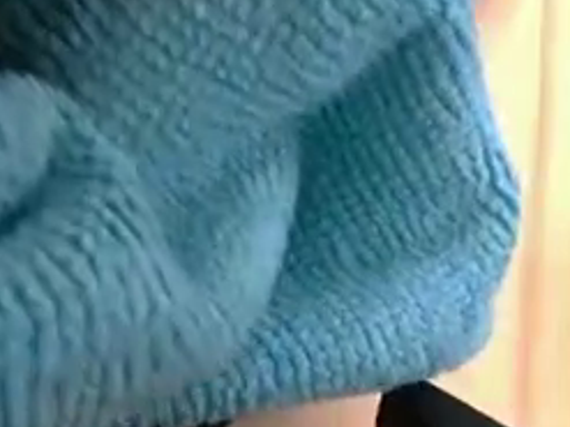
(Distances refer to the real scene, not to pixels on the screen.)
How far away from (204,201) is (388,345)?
3.0cm

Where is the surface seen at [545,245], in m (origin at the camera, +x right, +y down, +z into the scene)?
(0.044, 0.006, 0.132)

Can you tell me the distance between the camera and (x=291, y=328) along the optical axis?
91 millimetres

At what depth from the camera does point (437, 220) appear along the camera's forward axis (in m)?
0.10

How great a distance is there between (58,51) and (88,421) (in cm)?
4.0

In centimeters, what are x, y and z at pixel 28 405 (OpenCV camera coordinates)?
(-2.4, 1.8, 6.8)

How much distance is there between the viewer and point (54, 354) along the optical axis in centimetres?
6.8

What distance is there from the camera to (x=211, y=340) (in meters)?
0.08

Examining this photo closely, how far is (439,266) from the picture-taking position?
0.10 metres

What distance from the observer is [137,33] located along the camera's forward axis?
0.272 ft

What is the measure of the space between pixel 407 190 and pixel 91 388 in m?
0.05

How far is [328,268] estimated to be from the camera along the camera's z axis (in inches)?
3.80

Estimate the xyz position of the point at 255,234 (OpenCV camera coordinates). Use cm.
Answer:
(-0.4, 0.3, 8.9)

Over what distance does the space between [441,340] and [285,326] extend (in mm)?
22

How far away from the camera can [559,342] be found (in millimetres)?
129

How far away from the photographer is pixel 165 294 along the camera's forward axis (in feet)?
0.25

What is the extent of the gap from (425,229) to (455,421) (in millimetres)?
25
